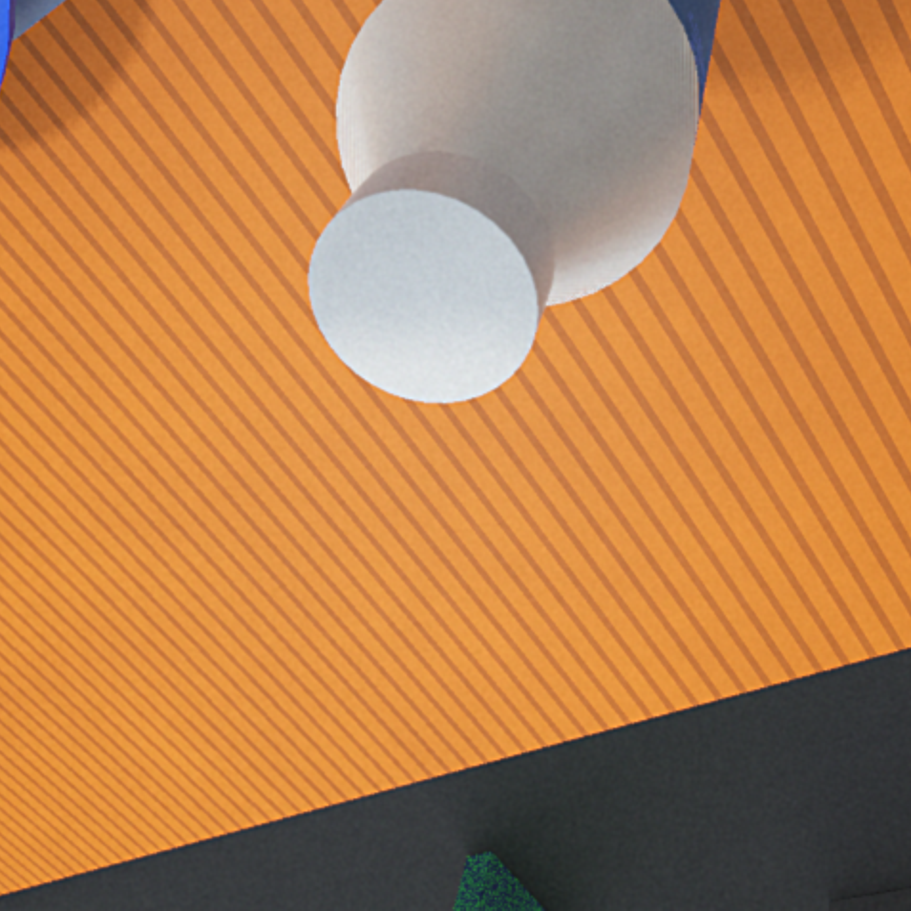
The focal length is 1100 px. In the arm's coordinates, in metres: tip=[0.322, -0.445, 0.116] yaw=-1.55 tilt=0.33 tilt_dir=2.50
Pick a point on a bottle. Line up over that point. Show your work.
Bottle: at (508, 134)
Where the gripper would land: (485, 354)
Error right in the picture ≈ -0.002 m
Error up in the picture ≈ 0.020 m
Picture right, in the arm's axes = (cos(yaw), sin(yaw)) = (cos(-1.55), sin(-1.55)) = (0.021, -1.000)
Picture up, in the arm's axes = (-sin(yaw), cos(yaw)) = (1.000, 0.021)
Move = error right · picture right + error up · picture up = -0.002 · (0.021, -1.000) + 0.020 · (1.000, 0.021) = (0.020, 0.002) m
New position = tip + move = (0.322, -0.445) + (0.020, 0.002) = (0.342, -0.443) m
Length of the move = √(0.020² + 0.002²) = 0.02010 m
Lined up before the move (within 0.02 m)? 0.02010 ≥ 0.02, so no
